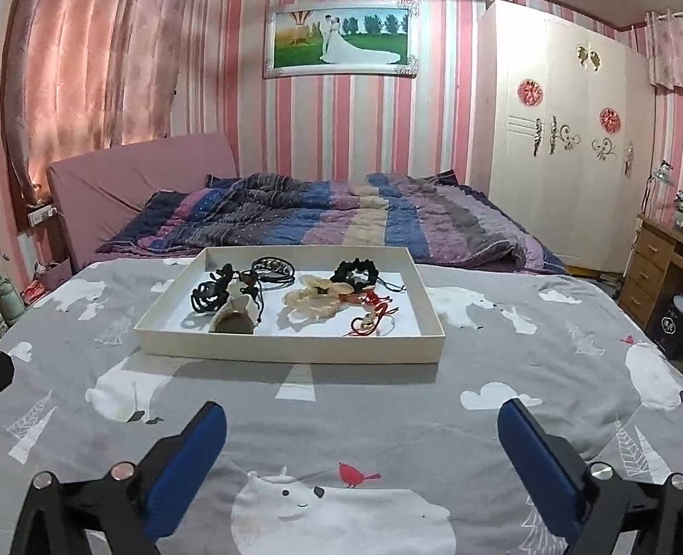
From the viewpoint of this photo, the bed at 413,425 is 25 cm away.
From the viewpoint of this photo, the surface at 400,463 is 22 cm away.
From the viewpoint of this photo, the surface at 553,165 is 206 cm away.
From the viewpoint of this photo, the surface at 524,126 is 199 cm away.
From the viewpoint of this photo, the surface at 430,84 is 249 cm away.
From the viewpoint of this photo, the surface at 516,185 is 218 cm away.
